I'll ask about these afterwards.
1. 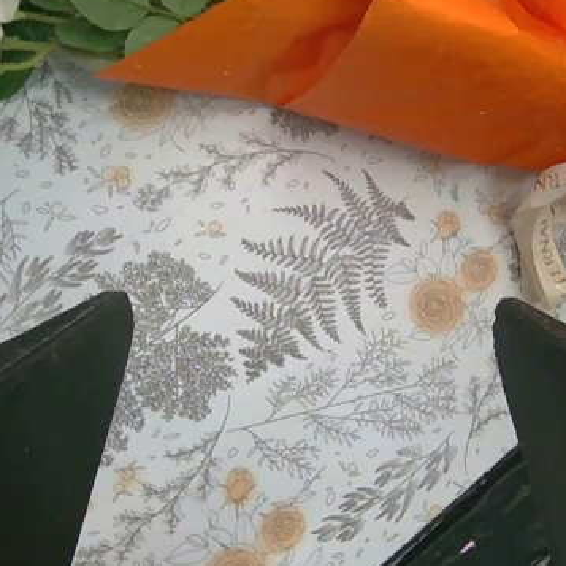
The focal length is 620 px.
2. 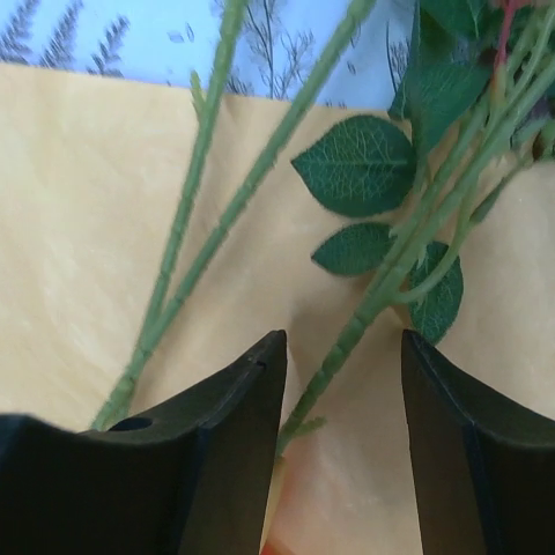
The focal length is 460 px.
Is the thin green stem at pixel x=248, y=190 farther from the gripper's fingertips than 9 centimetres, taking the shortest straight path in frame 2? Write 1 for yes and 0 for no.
0
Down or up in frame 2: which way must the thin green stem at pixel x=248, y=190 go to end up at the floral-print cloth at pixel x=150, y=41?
up
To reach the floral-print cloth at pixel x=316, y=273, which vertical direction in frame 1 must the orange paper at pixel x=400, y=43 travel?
down
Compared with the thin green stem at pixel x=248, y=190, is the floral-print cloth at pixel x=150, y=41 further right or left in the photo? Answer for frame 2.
left
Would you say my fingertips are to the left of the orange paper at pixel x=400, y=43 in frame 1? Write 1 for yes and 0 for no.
1
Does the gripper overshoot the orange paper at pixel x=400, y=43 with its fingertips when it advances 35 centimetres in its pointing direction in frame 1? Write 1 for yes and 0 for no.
1
